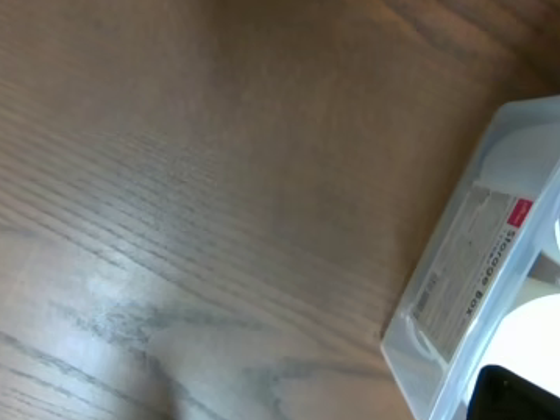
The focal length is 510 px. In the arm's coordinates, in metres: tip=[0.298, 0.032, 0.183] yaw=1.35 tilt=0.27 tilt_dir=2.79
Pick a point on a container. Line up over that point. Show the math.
Container: pixel (545, 136)
Going straight down, the gripper lands at: (206, 208)
Offset right in the picture ≈ 0.146 m
Offset up in the picture ≈ 0.045 m
Picture right, in the arm's axes = (cos(yaw), sin(yaw)) = (cos(1.35), sin(1.35)) = (0.219, 0.976)
Picture up, in the arm's axes = (-sin(yaw), cos(yaw)) = (-0.976, 0.219)
Move = offset right · picture right + offset up · picture up = 0.146 · (0.219, 0.976) + 0.045 · (-0.976, 0.219) = (-0.012, 0.152) m
New position = tip + move = (0.298, 0.032) + (-0.012, 0.152) = (0.286, 0.184) m
Length of the move = √((-0.012)² + 0.152²) = 0.152 m
Lined up before the move (within 0.02 m)? 0.152 ≥ 0.02, so no
